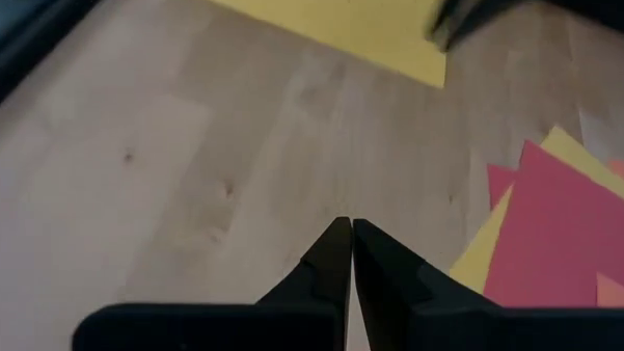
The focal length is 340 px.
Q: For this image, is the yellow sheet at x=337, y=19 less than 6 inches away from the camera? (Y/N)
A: N
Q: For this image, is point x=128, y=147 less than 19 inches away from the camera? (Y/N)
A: Y
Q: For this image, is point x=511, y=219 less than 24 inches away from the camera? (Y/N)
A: Y
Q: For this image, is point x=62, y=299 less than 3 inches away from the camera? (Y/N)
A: N
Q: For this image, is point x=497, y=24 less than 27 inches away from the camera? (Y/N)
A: Y
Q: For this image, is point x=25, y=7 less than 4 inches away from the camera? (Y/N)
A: N
